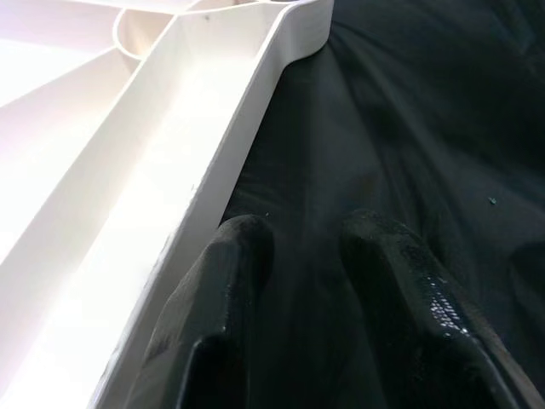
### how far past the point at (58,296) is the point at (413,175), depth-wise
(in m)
approx. 0.025 meters

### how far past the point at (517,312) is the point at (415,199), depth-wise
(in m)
approx. 0.028 meters

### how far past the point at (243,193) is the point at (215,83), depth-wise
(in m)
approx. 0.034 meters

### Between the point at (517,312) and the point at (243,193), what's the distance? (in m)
approx. 0.106 meters

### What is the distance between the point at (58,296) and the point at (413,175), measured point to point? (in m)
approx. 0.147 meters

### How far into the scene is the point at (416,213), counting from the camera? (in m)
approx. 0.139 meters

